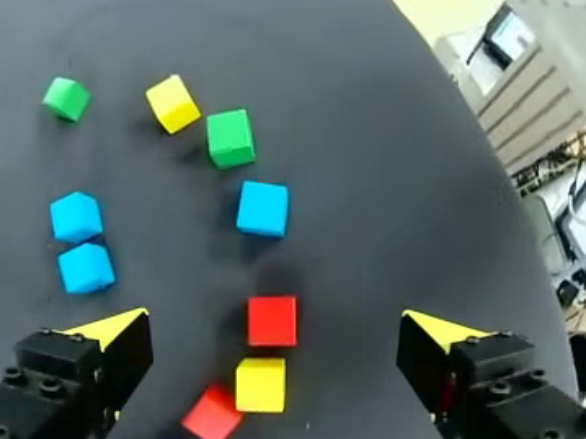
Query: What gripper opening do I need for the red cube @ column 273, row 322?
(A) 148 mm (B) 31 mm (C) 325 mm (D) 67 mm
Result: (B) 31 mm
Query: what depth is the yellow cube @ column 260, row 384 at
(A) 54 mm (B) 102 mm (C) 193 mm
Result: (C) 193 mm
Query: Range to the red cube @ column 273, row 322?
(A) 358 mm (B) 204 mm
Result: (B) 204 mm
